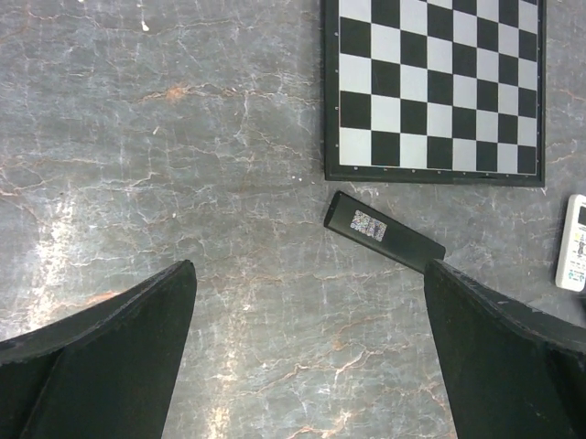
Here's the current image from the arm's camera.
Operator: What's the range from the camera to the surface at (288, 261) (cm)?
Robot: 38.2 centimeters
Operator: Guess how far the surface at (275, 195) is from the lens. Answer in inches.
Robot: 14.8 inches
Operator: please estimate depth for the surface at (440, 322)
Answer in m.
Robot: 0.128 meters
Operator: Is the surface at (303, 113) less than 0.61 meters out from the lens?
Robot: yes
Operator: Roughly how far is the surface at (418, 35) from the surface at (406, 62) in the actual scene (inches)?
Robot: 1.4 inches
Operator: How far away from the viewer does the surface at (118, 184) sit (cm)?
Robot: 32.6 centimeters
